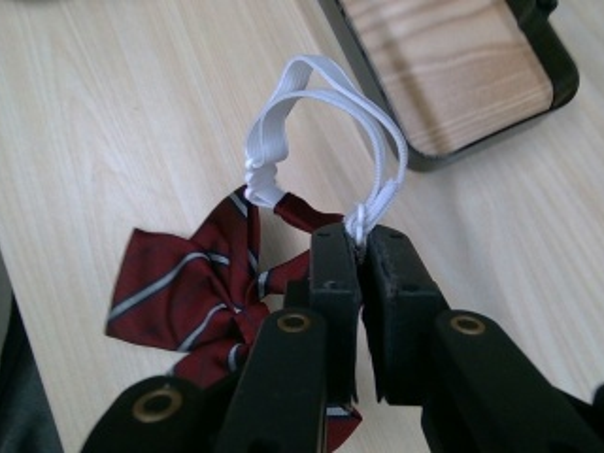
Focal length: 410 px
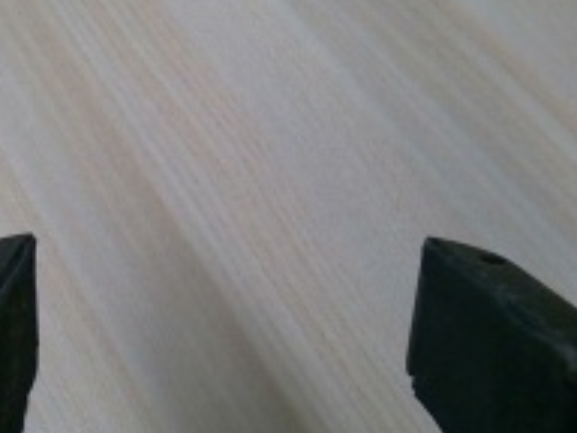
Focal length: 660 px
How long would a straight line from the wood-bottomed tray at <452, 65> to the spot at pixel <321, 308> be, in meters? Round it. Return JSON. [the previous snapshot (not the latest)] {"estimate_m": 0.20}
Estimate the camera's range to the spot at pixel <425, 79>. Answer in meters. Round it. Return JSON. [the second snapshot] {"estimate_m": 0.17}
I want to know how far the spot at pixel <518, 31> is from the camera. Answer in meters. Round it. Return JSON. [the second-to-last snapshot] {"estimate_m": 0.23}
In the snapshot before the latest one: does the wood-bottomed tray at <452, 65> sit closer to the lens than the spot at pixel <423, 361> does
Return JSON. {"estimate": false}
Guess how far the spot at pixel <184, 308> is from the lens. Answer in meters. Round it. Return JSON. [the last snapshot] {"estimate_m": 0.15}
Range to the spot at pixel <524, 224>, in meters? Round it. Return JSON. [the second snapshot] {"estimate_m": 0.16}
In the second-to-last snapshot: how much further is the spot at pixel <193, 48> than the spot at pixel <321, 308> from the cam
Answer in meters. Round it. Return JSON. {"estimate_m": 0.18}
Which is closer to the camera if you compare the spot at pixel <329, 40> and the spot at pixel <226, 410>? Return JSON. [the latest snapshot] {"estimate": "spot at pixel <226, 410>"}
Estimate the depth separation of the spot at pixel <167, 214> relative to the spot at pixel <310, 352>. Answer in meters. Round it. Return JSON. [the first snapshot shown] {"estimate_m": 0.17}
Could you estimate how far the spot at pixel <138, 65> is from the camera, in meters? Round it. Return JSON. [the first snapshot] {"estimate_m": 0.25}
